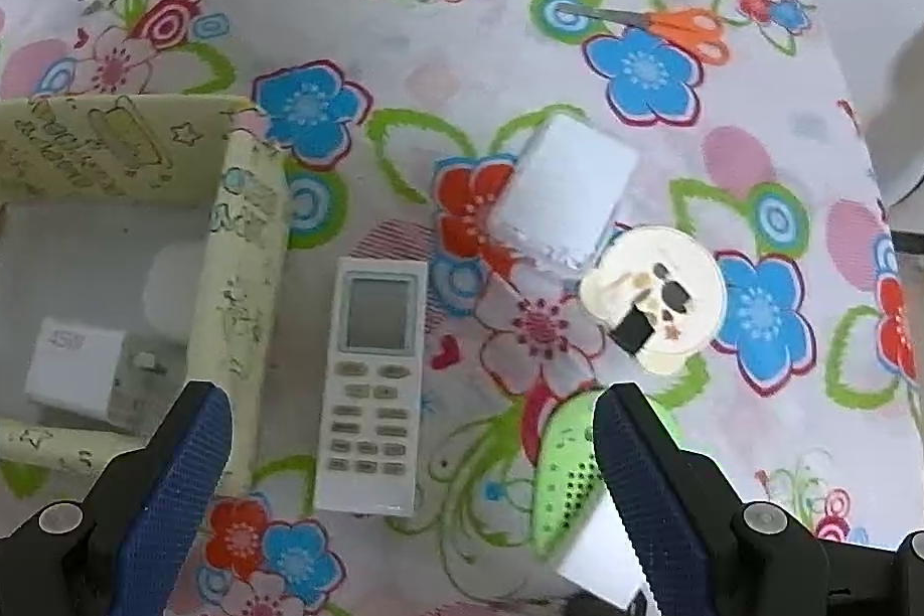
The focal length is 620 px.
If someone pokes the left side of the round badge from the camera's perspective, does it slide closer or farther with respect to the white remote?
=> farther
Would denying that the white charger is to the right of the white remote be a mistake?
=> no
